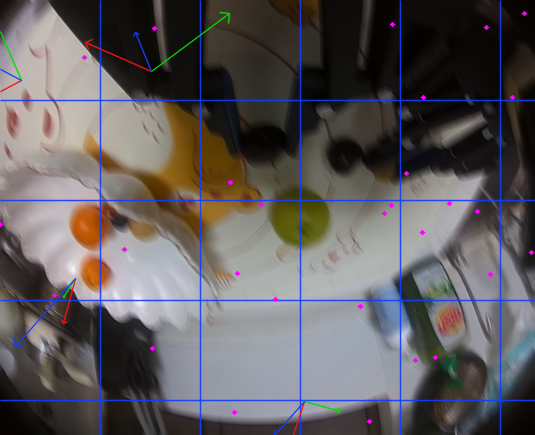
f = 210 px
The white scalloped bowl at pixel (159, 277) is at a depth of 24.5 cm.
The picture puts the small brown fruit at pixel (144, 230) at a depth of 15.8 cm.
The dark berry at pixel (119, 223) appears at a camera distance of 16.1 cm.
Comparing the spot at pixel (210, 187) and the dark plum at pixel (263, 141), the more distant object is the spot at pixel (210, 187).
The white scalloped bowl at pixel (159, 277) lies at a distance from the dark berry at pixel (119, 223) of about 11.8 cm.
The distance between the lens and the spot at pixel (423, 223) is 23.6 cm.
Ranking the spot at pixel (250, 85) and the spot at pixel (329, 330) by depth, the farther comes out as the spot at pixel (329, 330).
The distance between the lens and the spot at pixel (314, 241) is 15.9 cm.
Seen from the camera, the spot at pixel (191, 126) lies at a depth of 13.4 cm.
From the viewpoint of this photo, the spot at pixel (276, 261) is 25.4 cm away.
